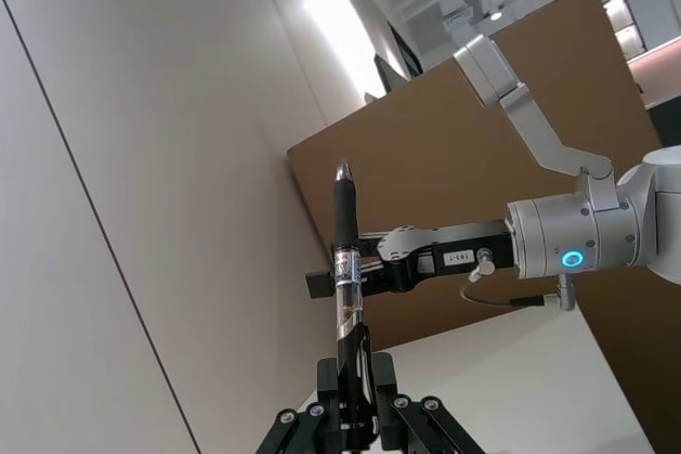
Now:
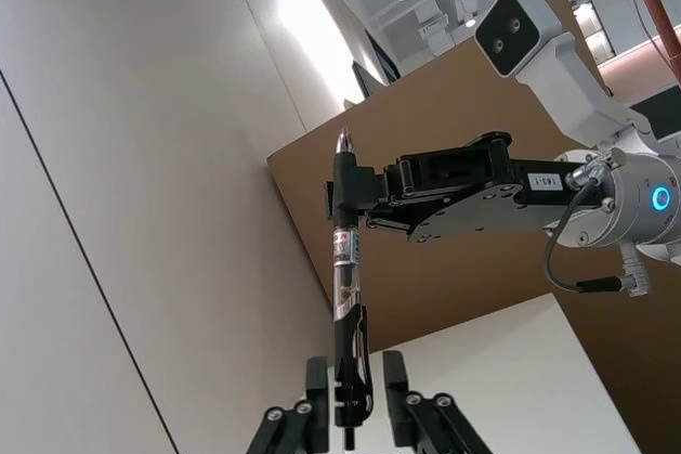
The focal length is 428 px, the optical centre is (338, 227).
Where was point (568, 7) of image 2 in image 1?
[599, 0]
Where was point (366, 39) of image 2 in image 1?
[389, 32]
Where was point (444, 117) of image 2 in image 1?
[467, 115]
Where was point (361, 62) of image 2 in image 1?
[382, 55]
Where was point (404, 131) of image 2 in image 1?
[426, 128]
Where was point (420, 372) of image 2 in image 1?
[435, 371]
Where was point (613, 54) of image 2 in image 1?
[644, 49]
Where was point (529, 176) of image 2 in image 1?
moved
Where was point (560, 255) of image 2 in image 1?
hidden
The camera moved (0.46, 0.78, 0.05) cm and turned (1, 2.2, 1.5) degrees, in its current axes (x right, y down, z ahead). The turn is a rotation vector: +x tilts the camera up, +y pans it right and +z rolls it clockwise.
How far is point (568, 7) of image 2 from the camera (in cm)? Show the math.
Match in image 1: (599, 0)
Lens distortion: small
Corrected for the turn = (599, 0) rotated by (-1, -2.2, -1.5) degrees = (569, 8)
Parallax in x = 569 - 568 = 1 px, too small to triangulate
Depth by eye ~ 76.3 cm
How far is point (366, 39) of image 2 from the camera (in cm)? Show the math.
Match in image 1: (389, 32)
Lens distortion: small
Corrected for the turn = (389, 32) rotated by (-1, -2.2, -1.5) degrees = (367, 41)
Parallax in y = 41 - 39 = 2 px, too small to triangulate
Depth by eye ~ 327.6 cm
